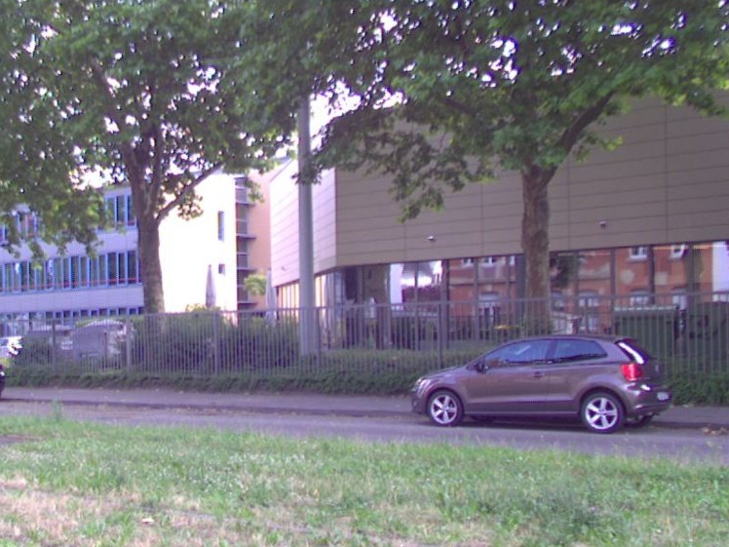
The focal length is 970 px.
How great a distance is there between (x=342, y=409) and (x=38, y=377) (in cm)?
1178

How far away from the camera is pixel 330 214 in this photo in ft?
105

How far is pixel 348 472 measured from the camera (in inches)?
387

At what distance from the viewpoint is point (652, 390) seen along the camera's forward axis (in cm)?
1482

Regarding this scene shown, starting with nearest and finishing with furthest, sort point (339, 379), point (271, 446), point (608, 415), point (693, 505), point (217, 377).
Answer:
point (693, 505) → point (271, 446) → point (608, 415) → point (339, 379) → point (217, 377)

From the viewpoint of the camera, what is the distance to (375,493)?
8.15 metres

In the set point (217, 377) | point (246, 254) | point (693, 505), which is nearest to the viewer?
point (693, 505)

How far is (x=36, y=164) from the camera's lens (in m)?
27.9

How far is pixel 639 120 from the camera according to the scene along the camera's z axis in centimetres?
2696

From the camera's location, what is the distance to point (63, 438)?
13.4 m

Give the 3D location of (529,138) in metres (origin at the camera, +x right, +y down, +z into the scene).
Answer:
(2.54, -2.07, 16.46)

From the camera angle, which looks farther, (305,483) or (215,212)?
(215,212)

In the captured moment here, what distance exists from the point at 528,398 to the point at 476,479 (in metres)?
6.19

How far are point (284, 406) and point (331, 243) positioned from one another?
11847mm

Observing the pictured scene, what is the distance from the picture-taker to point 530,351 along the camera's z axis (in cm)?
1663

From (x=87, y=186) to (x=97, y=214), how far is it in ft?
3.62

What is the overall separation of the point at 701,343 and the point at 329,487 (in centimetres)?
1549

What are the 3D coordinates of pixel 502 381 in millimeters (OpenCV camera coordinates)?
(2047, 1644, 15551)

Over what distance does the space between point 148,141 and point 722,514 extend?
22.6 m

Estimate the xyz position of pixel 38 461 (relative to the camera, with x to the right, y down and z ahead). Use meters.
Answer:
(-3.62, 2.02, 10.29)

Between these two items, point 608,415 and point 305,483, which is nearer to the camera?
point 305,483

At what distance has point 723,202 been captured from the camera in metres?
25.9

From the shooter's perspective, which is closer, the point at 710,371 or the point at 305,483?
the point at 305,483
